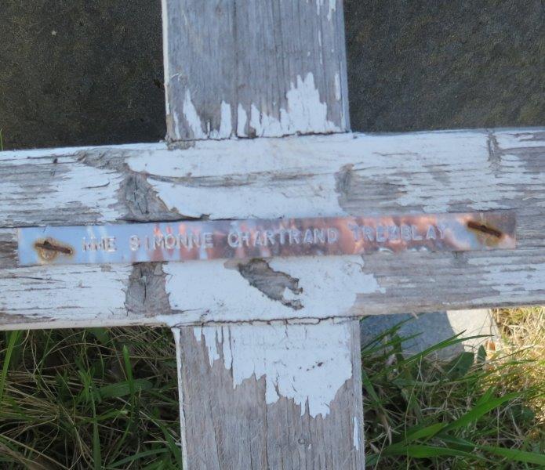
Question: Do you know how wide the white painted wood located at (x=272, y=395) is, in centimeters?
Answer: 6.9

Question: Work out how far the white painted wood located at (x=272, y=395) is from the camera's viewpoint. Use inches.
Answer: 12.5

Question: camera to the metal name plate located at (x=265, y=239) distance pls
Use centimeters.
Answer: 31.3

